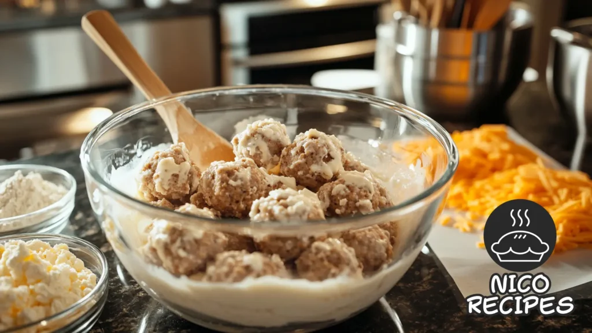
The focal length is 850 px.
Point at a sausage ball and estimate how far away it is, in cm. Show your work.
Position in the image: (181, 247)
Edges: (144, 245), (224, 250)
Apparent size = √((224 - 144)² + (250 - 245)²) = 80 px
True size ≈ 5.1 cm
Depth = focal length · true size / apparent size = 850 · 5.1 / 80 = 54.2 cm
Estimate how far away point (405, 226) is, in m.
0.566
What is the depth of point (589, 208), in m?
0.718
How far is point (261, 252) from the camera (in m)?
0.549
